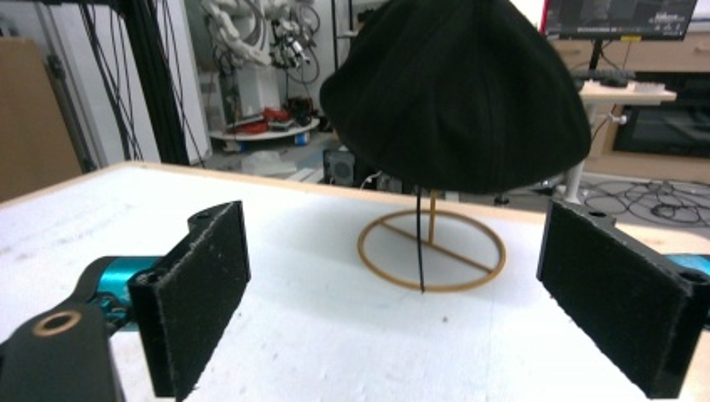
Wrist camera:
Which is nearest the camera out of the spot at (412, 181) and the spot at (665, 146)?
The spot at (412, 181) is nearer the lens.

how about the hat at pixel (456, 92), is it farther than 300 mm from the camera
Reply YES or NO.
NO

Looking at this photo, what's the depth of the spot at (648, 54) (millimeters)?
1988 mm.

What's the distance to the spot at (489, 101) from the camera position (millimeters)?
245 mm.

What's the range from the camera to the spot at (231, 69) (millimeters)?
2938 mm from the camera.

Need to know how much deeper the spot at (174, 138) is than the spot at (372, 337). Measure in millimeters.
The spot at (174, 138) sits 1144 mm further back.

